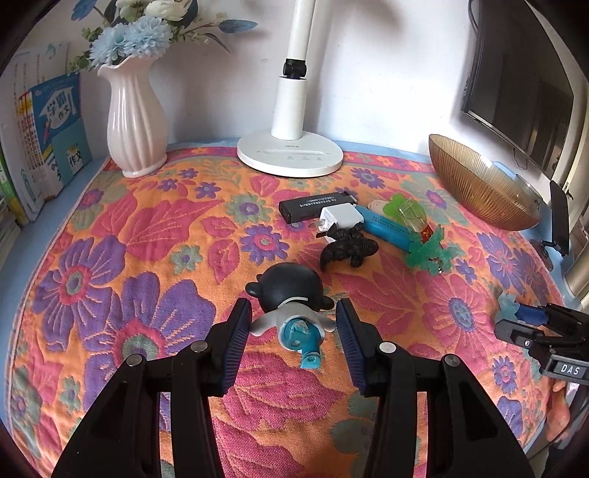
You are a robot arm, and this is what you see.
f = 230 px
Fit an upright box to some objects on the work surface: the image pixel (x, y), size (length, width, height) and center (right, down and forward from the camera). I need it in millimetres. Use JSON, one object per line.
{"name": "black toy figure", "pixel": [291, 296], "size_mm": [50, 35, 48], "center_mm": [-2, 44, 115]}
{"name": "black toy figure", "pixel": [351, 243], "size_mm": [46, 28, 19], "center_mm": [41, 8, 179]}

